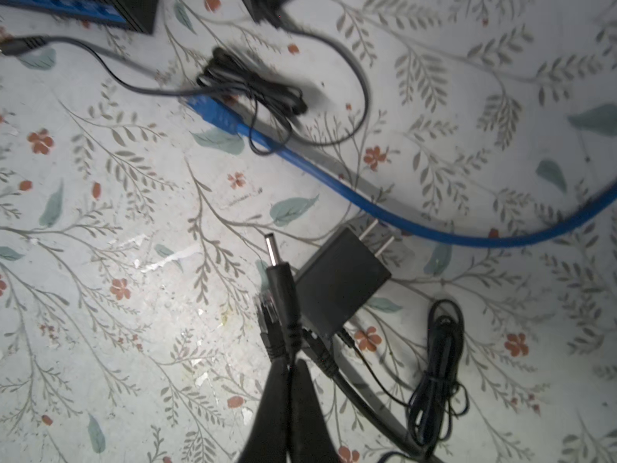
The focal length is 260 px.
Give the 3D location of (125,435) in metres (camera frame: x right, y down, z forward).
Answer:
(-0.123, 0.128, 0.168)

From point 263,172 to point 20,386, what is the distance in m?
0.214

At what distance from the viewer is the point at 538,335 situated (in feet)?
0.559

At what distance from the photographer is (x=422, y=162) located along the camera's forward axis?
0.164m

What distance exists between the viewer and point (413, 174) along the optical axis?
0.538ft

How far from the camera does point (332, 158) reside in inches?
6.40

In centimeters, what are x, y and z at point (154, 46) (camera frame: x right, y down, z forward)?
(-9.9, -11.0, 15.7)

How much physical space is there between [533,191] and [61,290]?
0.306 meters

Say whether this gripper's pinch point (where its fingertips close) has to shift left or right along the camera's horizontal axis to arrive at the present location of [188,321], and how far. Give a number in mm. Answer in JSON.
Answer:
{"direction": "left", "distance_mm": 71}

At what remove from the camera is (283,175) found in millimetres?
162

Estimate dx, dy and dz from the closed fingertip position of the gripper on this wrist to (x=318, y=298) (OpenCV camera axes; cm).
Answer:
(1.2, -1.5, 4.6)

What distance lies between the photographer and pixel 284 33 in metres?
0.158

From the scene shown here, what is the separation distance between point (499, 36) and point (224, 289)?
0.727ft

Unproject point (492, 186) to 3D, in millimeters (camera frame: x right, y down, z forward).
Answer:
(111, -26, 165)

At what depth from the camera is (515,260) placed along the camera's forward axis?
0.551 feet

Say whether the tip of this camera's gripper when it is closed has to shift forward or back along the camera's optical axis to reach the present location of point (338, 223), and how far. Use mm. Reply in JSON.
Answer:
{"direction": "forward", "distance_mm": 70}

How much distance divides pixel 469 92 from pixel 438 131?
2.8cm

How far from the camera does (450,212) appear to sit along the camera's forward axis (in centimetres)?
16.6

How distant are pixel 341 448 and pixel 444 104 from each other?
21.2cm

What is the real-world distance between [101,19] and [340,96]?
152 millimetres

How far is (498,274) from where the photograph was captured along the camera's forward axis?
16.8 cm

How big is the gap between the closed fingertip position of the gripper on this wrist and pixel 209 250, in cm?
9.6
